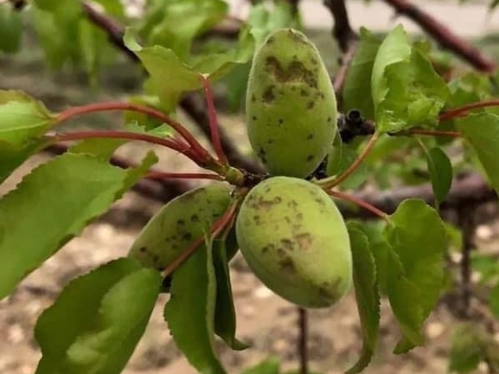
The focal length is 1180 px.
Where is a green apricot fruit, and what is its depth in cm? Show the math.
Pixel: (291, 105)
Edges: (285, 29), (294, 176)
Span in the image = sqrt((294 - 285)^2 + (176 - 29)^2) = 147 px
Actual span: about 3.6 cm
Depth = focal length * actual span / span in the image = 1180 * 3.6 / 147 = 28.9 cm
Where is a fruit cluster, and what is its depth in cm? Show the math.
Pixel: (279, 200)
Edges: (256, 275), (303, 36)
Span in the image = sqrt((303 - 256)^2 + (275 - 36)^2) = 244 px
Actual span: about 5.8 cm
Depth = focal length * actual span / span in the image = 1180 * 5.8 / 244 = 28.0 cm
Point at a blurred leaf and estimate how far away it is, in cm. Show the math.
Pixel: (413, 267)
Edges: (410, 346), (417, 201)
Span in the image = sqrt((417 - 410)^2 + (346 - 201)^2) = 145 px
Actual span: about 3.6 cm
Depth = focal length * actual span / span in the image = 1180 * 3.6 / 145 = 29.3 cm
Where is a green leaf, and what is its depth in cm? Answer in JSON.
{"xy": [84, 357], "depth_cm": 26.4}
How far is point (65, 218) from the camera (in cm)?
26.5
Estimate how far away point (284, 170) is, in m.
0.289
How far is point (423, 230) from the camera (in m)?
0.294
